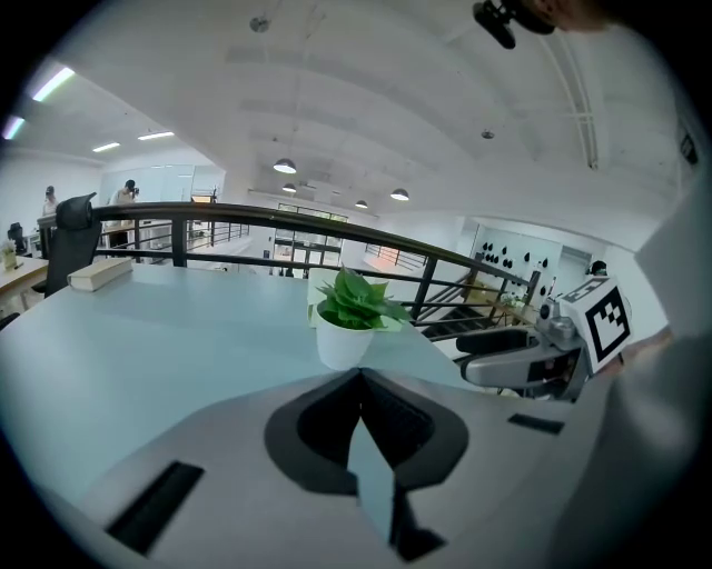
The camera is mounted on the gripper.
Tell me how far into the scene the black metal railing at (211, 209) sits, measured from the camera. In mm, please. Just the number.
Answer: 519
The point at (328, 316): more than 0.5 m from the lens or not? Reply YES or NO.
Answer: NO
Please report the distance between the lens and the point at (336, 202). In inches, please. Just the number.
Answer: 247.3
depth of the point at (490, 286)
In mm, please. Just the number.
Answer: 4372
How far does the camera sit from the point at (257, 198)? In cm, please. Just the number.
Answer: 558.9
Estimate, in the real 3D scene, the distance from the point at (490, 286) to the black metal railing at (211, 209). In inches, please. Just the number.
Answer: 240.5
